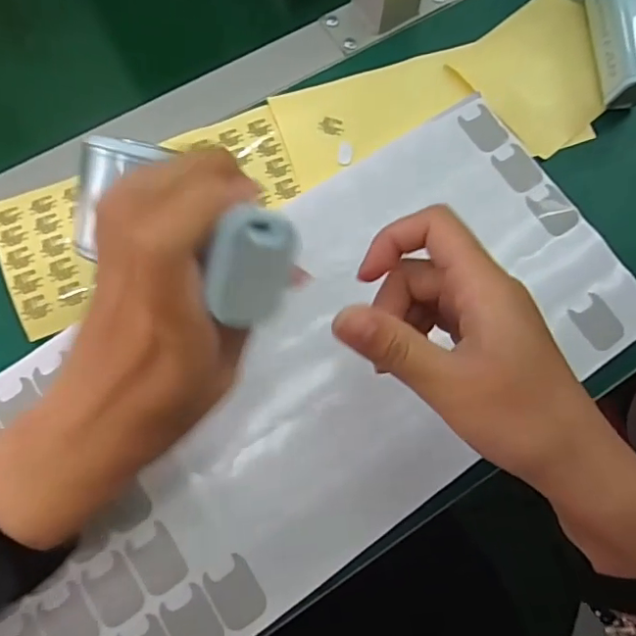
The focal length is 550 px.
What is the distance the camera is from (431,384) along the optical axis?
21.4 cm

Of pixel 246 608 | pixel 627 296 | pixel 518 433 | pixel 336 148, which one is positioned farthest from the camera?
pixel 336 148

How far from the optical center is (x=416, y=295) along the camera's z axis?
9.86 inches

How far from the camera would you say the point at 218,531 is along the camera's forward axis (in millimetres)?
303

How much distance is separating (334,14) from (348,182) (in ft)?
0.511

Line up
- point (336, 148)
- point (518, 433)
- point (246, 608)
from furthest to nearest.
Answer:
1. point (336, 148)
2. point (246, 608)
3. point (518, 433)

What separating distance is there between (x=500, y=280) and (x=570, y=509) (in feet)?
0.307

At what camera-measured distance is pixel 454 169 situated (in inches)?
14.50

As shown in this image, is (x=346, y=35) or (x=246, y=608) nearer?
(x=246, y=608)

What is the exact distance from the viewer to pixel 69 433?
0.212 m

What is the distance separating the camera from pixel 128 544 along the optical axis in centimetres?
30.5

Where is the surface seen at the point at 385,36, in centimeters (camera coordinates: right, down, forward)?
(5.2, -21.5, 40.9)

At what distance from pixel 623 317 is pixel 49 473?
0.328 metres

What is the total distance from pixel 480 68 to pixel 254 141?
0.587 ft

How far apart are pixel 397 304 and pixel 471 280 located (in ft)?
0.150

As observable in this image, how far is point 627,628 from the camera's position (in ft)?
0.774

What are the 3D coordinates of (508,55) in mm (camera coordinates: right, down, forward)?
(144, -199, 405)

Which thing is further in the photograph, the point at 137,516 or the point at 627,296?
the point at 627,296

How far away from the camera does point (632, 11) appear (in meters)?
0.370

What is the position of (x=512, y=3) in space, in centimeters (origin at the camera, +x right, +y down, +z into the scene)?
(15.2, -24.7, 41.7)

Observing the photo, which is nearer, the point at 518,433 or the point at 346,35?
the point at 518,433

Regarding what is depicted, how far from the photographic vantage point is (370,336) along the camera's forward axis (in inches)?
8.08

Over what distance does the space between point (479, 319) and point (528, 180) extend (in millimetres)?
197
